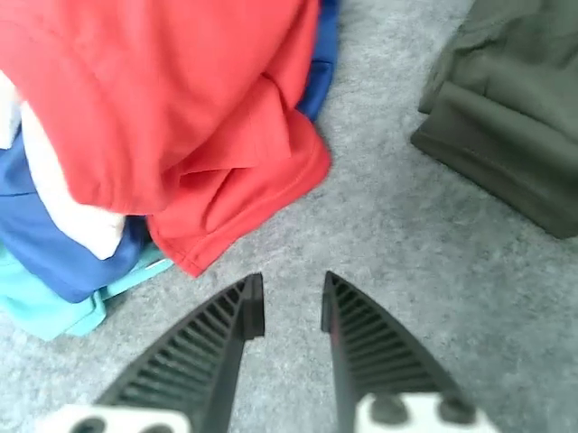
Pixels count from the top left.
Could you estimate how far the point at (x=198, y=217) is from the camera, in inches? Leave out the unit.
9.3
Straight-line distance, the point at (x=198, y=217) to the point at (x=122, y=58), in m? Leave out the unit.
0.102
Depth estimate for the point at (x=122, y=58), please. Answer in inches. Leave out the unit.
6.1
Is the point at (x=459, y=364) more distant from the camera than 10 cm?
yep
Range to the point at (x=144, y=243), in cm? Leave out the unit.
25.9
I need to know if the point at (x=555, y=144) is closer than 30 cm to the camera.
yep
